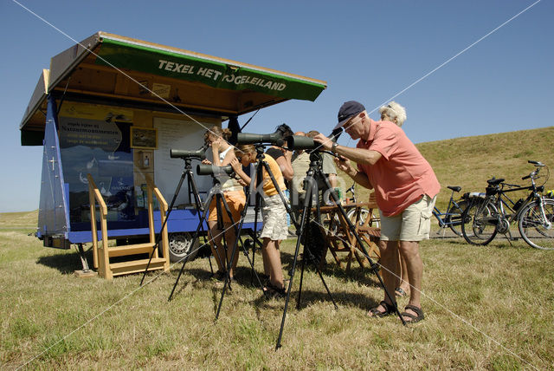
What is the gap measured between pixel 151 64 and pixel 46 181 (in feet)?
9.28

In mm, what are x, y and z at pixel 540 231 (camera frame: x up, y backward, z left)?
(-754, -6391, -4373)

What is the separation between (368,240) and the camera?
16.7ft

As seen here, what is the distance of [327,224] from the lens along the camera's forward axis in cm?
814

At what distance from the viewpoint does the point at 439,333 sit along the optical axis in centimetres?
275

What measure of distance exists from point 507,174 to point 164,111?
72.8ft

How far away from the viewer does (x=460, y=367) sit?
231 cm

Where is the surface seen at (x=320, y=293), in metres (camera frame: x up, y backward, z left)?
(-1.11, -3.98, -0.45)

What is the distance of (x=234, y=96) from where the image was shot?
25.4 ft

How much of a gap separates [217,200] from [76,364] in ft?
7.06

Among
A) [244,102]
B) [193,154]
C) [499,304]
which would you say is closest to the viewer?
[499,304]

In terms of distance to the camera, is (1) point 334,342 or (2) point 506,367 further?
(1) point 334,342

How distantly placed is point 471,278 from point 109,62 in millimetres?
4793

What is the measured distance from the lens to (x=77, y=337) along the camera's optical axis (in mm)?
2855

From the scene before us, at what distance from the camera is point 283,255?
21.2ft

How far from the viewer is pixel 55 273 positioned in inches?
224

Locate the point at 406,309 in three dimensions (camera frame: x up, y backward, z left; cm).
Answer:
(-101, -313, -105)

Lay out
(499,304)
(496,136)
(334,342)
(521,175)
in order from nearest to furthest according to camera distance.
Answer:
(334,342) → (499,304) → (521,175) → (496,136)

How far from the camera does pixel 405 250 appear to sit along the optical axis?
3.15m

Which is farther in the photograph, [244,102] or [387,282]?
[244,102]

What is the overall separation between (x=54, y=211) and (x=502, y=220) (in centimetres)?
742

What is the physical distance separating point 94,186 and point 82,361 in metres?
3.27

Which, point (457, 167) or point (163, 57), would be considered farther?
point (457, 167)
